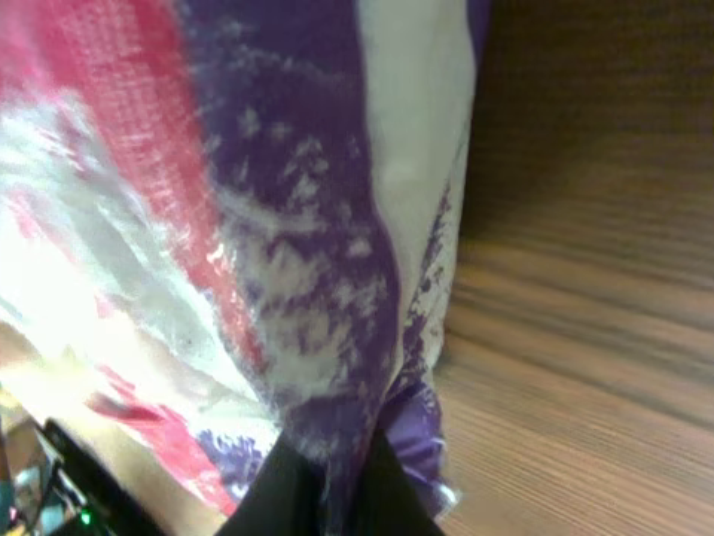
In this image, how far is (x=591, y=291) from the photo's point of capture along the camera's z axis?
9.7 centimetres

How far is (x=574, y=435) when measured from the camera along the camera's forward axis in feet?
0.369

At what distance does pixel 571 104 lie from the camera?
86 millimetres

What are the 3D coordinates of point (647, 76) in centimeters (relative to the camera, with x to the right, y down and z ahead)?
(4.6, -3.0, 7.8)

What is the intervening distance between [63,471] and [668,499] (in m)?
0.603

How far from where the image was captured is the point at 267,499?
0.063m

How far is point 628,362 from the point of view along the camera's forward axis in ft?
0.322

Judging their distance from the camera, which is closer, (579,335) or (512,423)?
(579,335)

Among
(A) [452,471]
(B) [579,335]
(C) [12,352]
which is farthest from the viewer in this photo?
(C) [12,352]

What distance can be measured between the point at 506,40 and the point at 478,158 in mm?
22

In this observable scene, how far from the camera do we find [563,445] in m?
0.116

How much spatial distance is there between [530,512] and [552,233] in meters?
0.079

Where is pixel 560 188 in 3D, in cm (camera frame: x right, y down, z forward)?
(3.8, -1.5, 9.3)

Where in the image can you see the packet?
(304, 224)

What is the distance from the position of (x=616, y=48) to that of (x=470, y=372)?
7.8cm

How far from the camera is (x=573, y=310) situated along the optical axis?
0.101 m

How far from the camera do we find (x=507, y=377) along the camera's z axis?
118 millimetres
